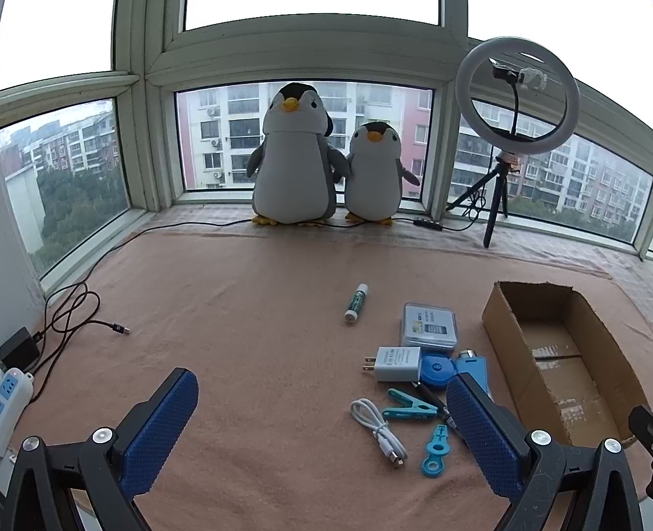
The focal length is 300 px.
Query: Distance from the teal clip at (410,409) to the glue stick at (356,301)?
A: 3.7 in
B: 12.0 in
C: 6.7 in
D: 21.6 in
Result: C
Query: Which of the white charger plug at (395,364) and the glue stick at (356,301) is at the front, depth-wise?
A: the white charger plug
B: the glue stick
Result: A
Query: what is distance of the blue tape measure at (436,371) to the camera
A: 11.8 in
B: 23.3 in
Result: A
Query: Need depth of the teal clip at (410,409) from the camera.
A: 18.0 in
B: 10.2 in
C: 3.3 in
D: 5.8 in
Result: B
